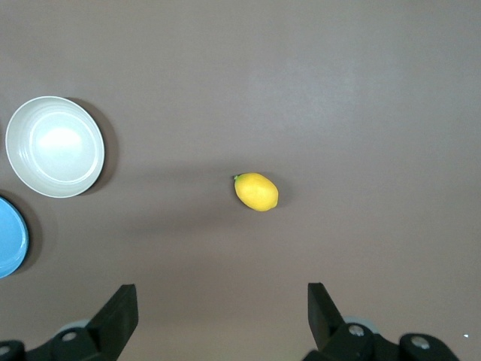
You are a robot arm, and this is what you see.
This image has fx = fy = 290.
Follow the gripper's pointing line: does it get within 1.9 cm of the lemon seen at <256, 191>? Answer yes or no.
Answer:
No
